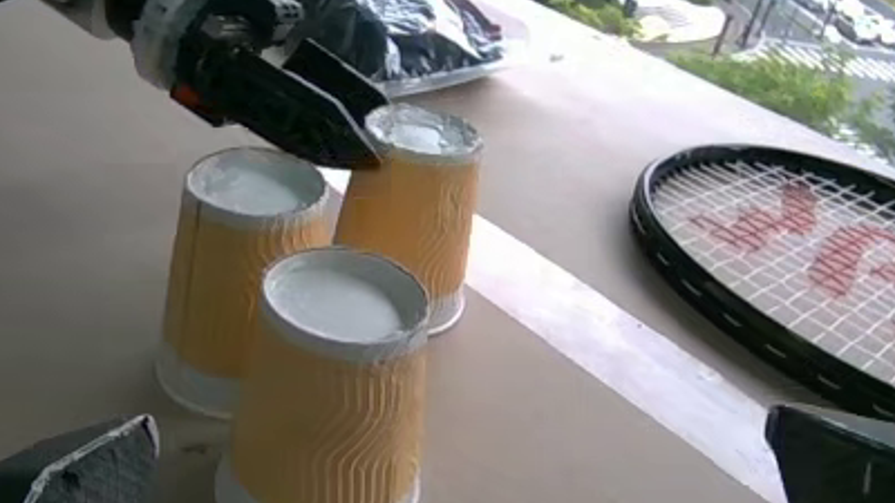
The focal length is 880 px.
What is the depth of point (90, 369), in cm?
34.2
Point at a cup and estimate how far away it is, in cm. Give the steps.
Location: (318, 475)
Endpoints: (245, 386), (421, 428)
Span in the image = √((421 − 245)² + (428 − 386)²) = 181 px
True span ≈ 5.6 cm
Distance = focal length × true span / span in the image = 880 × 5.6 / 181 = 27.2 cm
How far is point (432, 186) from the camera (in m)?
0.350
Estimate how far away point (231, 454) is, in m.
0.286
